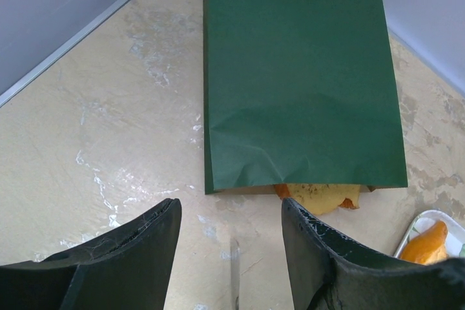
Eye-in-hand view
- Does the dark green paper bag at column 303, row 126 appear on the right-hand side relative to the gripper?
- Yep
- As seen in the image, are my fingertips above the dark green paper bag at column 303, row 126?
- Nope.
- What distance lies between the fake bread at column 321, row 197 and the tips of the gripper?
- Approximately 24.1 cm.
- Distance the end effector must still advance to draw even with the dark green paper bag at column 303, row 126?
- About 14.9 cm, forward only.
